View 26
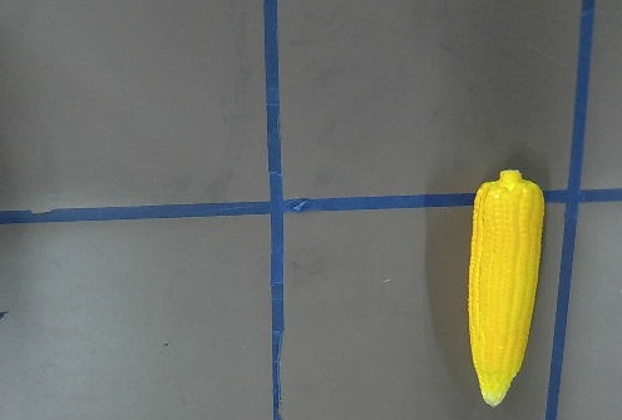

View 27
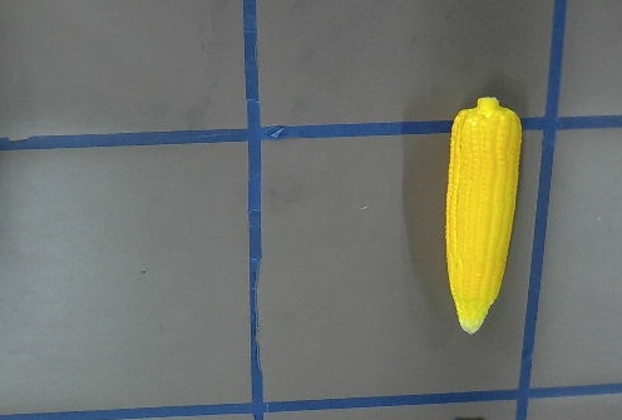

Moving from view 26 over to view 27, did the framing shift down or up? down
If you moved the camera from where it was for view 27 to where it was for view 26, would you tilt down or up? up
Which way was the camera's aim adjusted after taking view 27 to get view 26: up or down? up
